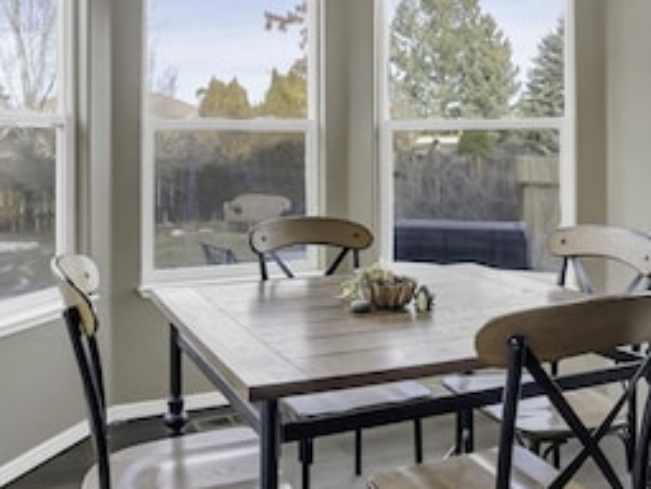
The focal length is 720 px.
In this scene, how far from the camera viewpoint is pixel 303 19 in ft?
12.2

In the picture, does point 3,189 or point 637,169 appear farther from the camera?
point 637,169

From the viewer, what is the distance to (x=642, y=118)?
327cm

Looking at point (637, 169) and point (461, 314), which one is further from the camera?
point (637, 169)

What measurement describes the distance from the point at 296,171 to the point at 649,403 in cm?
241

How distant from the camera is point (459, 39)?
3.67 m

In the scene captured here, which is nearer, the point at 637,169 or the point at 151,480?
the point at 151,480

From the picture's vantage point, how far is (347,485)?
9.56 feet

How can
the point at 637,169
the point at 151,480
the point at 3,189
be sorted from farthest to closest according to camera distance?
the point at 637,169
the point at 3,189
the point at 151,480

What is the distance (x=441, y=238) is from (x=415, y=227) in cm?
14

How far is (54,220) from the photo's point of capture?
3078mm

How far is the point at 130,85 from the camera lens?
129 inches

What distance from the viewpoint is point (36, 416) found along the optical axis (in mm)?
2993

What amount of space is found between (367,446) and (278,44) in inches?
78.5

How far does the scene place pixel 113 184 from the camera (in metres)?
3.31

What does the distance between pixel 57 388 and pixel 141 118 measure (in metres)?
1.25

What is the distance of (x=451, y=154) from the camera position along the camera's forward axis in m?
3.76

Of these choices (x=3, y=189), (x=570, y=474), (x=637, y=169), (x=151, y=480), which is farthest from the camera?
(x=637, y=169)

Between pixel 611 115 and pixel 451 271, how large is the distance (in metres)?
1.28

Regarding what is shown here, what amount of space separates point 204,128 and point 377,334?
196 centimetres

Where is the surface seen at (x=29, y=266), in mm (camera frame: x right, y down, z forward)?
(-1248, 79, 2984)

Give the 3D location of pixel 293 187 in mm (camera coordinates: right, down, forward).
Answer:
(-178, -322, 3814)

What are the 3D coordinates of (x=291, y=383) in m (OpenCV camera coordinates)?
(-0.08, 0.28, 1.55)
